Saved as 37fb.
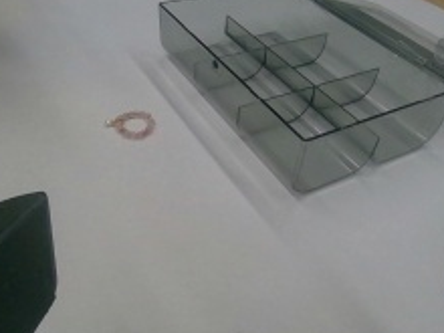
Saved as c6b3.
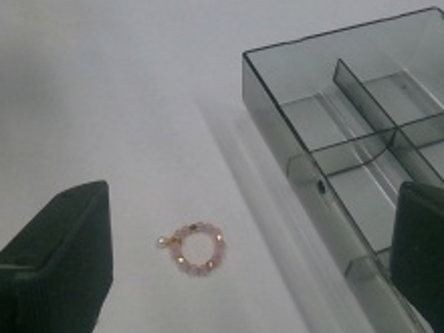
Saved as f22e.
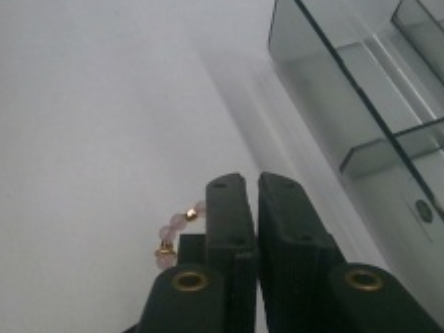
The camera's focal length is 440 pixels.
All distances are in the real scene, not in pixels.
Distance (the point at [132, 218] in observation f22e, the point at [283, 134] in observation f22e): 2.6 inches.
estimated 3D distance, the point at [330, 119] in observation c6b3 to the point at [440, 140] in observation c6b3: 2.4 inches.
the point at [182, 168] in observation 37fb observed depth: 10.6 inches.
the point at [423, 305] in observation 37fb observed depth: 8.4 inches.
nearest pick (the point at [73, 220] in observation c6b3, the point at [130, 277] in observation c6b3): The point at [73, 220] in observation c6b3.
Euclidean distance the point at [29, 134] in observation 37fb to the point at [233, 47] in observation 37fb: 7.3 inches.
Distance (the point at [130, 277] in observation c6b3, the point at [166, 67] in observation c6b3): 6.1 inches.
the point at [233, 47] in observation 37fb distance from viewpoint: 14.9 inches.
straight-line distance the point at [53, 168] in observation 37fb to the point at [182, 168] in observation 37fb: 3.0 inches.
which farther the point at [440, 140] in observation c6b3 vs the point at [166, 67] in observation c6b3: The point at [166, 67] in observation c6b3.
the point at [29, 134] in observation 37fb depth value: 11.0 inches.
